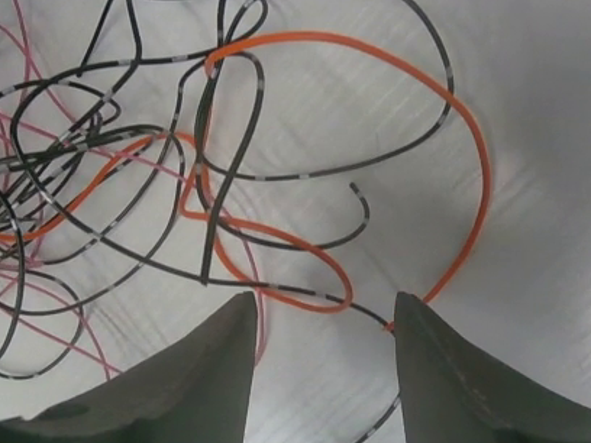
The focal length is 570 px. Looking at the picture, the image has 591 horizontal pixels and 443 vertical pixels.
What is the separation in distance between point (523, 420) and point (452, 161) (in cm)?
9.8

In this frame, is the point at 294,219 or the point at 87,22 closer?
the point at 294,219

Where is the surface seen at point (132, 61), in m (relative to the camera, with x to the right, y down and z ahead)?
(-0.054, -0.053, 0.191)

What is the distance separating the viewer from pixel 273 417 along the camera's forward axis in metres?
0.186

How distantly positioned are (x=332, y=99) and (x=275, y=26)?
2.8 centimetres

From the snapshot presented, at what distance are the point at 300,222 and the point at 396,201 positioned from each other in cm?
3.1

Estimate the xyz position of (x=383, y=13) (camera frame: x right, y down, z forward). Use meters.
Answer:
(0.025, -0.059, 0.160)

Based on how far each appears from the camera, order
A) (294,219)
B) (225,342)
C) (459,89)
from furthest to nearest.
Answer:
1. (294,219)
2. (459,89)
3. (225,342)

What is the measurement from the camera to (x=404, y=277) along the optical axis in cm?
16.5

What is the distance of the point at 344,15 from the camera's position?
164 millimetres

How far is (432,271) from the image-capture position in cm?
16.2

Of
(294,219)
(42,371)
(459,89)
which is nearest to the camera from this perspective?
(459,89)

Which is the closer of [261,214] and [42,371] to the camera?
[261,214]

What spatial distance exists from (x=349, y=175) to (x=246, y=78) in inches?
1.75

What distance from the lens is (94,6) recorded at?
195 millimetres

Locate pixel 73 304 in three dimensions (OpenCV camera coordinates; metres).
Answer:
(-0.083, 0.031, 0.212)

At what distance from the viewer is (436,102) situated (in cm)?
15.7

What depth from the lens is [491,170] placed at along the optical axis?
0.153 metres

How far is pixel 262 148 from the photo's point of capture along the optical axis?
17.7cm

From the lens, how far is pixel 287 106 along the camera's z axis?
0.568 feet

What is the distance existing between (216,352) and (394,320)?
2.76 inches

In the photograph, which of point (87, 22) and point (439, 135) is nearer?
point (439, 135)

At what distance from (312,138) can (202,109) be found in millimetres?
37
